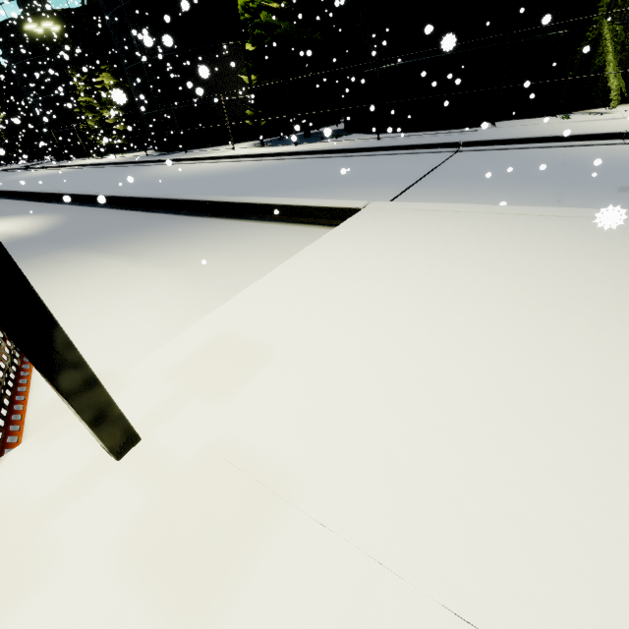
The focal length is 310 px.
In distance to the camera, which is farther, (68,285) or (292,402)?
(68,285)

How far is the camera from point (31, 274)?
18.9 ft

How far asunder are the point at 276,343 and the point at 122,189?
48.0 feet

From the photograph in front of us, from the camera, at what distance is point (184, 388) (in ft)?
8.26

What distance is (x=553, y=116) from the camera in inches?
544

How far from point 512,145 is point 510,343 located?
1069 cm

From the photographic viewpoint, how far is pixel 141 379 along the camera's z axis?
8.79ft

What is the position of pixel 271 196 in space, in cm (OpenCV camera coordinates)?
(-122, -337, 895)

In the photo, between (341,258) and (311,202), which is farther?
(311,202)

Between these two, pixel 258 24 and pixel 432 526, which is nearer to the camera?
pixel 432 526

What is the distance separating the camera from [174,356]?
2.90 metres

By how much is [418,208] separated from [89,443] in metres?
5.42

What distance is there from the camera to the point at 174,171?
16438 millimetres

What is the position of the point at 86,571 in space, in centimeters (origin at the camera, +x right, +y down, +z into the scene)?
(-112, 126, 155)

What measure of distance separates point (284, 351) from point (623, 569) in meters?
2.24

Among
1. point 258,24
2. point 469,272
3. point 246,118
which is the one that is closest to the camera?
point 469,272

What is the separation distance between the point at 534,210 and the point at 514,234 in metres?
0.95

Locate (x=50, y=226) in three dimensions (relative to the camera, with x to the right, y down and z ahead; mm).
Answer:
(-8391, -2797, 10000)

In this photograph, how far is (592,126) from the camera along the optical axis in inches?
402

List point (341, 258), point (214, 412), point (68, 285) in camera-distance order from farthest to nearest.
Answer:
point (68, 285) → point (341, 258) → point (214, 412)

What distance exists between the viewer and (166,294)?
175 inches

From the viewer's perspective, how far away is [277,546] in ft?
4.99

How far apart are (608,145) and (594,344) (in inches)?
400
